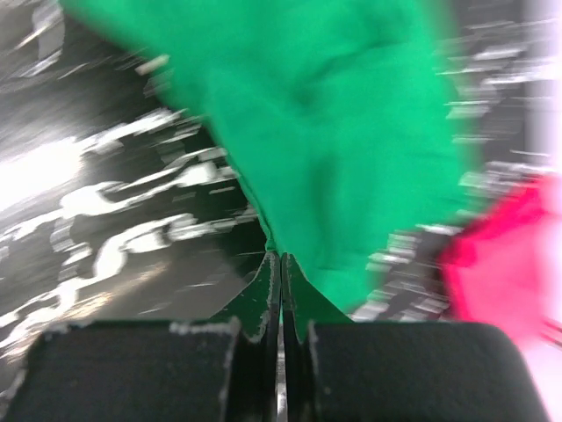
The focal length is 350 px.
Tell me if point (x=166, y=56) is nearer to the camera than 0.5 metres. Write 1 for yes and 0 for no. 1
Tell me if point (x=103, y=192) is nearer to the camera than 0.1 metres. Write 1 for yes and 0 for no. 0
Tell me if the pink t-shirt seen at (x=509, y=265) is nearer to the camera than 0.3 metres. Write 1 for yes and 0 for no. 0
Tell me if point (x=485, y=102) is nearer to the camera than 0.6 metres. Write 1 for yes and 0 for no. 1
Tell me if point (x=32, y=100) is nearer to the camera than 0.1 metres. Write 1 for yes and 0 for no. 0
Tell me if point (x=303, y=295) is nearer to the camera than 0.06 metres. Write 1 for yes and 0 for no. 0
